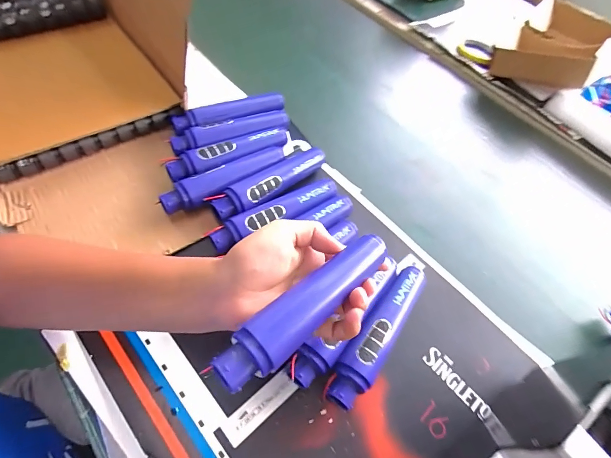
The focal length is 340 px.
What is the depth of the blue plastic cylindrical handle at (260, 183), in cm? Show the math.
Edges: (215, 210), (325, 154)
Real size ≈ 16.3 cm
Size in pixels = √((325 - 215)² + (210 - 154)²) = 123 px
Depth = focal length × real size / size in pixels = 340 × 16.3 / 123 = 45.1 cm
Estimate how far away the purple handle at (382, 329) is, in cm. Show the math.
Edges: (414, 266), (338, 404)
Real size ≈ 16.9 cm
Size in pixels = √((414 - 338)² + (404 - 266)²) = 158 px
Depth = focal length × real size / size in pixels = 340 × 16.9 / 158 = 36.4 cm
